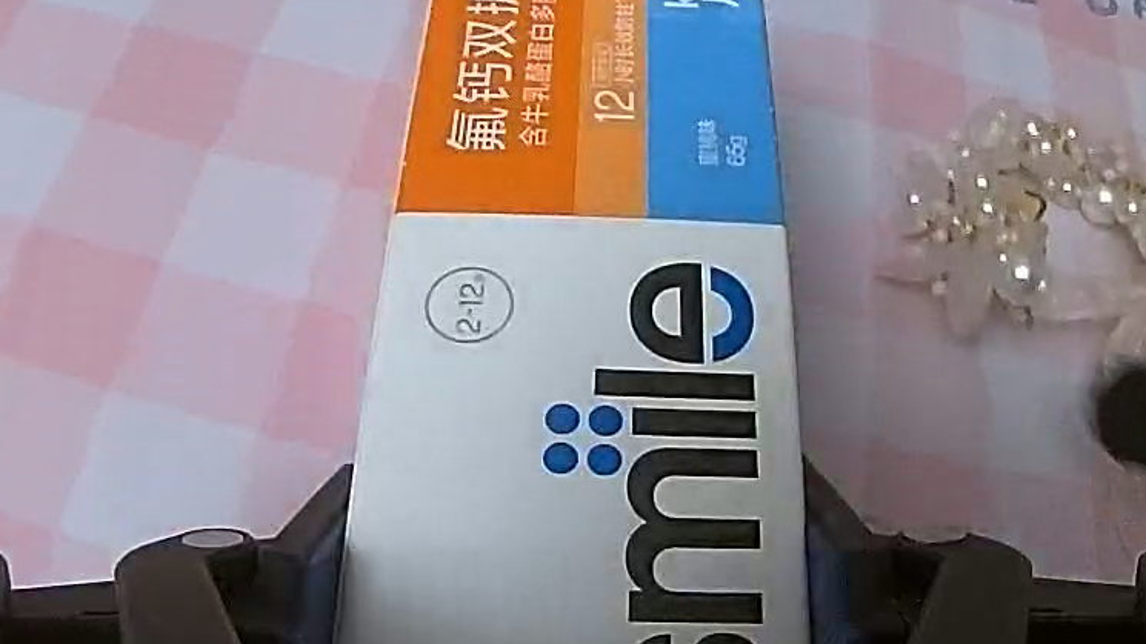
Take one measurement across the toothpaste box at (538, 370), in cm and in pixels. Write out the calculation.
True span: about 5.1 cm
Opposite edges: (366, 365), (795, 379)
Span in the image = sqrt((795 - 366)^2 + (379 - 365)^2) = 429 px
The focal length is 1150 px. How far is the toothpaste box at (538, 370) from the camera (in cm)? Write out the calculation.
Depth = focal length * true span / span in the image = 1150 * 5.1 / 429 = 13.7 cm
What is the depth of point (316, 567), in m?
0.112
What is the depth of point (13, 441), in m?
0.173
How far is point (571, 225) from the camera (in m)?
0.147
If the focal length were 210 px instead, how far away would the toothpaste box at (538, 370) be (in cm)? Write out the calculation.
Depth = focal length * true span / span in the image = 210 * 5.1 / 429 = 2.5 cm
